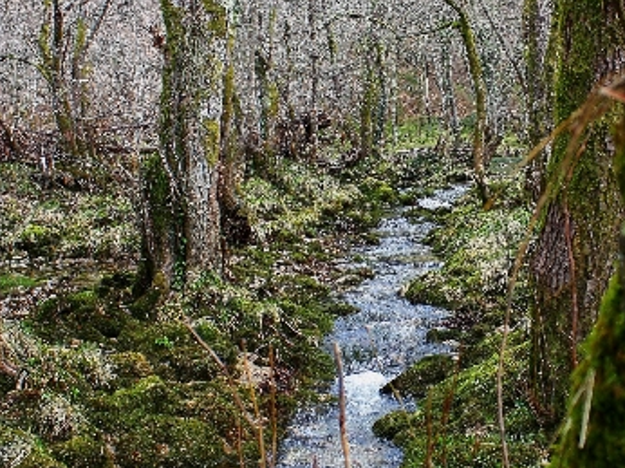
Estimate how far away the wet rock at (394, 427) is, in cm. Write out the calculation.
Edges: (373, 423), (414, 423)
Physical size ~ 33.1 cm
Size in pixels = 414 - 373 = 41 px
Focal length ~ 910 px
Depth = focal length * physical size / size in pixels = 910 * 33.1 / 41 = 734.7 cm
